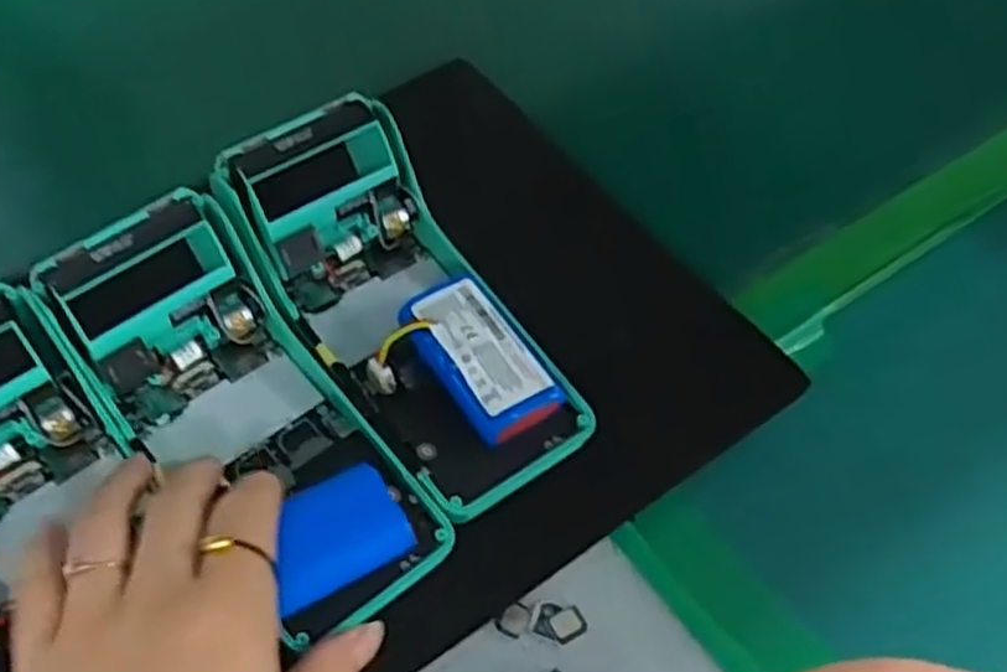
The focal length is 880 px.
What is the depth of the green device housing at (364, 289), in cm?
33.9
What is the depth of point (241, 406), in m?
0.296
